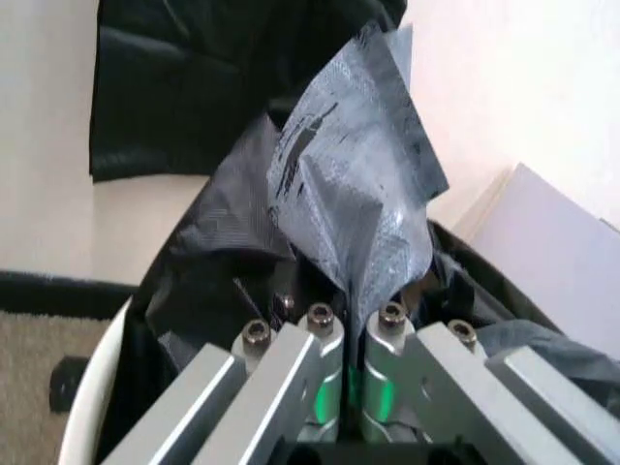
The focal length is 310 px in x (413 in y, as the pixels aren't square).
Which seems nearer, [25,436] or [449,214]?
[25,436]

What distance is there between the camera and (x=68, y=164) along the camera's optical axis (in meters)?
0.338

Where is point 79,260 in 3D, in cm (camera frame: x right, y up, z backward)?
(-28.5, -2.5, -38.9)

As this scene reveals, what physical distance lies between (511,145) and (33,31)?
72.7 centimetres

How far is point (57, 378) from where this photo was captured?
1.332 feet

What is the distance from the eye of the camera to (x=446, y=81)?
0.483 metres

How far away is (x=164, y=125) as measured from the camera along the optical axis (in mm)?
323

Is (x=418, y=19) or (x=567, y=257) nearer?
(x=418, y=19)

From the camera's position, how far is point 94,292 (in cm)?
41.9

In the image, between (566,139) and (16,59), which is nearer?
(16,59)

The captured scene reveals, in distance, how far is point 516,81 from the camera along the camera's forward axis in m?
0.543

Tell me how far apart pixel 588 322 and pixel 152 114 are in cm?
73.6

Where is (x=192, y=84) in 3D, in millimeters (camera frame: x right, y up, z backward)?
(-119, 114, -320)

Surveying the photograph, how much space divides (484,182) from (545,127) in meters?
0.150

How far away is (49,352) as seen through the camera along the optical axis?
1.395 feet

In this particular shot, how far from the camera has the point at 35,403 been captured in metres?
0.382

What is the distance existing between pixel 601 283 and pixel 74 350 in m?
0.861

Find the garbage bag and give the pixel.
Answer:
[354, 208]
